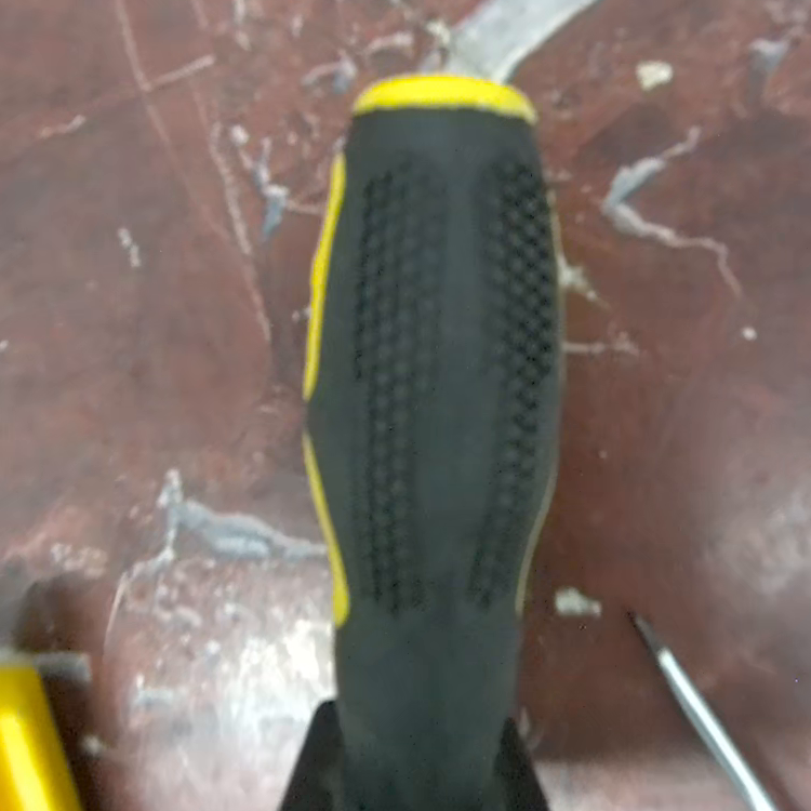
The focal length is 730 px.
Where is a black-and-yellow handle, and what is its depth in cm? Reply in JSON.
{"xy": [437, 676], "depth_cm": 6.7}
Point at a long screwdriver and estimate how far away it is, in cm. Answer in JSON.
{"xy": [703, 720], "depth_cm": 9.3}
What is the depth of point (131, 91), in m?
0.09
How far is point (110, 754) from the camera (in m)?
0.11
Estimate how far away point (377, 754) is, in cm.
7.0
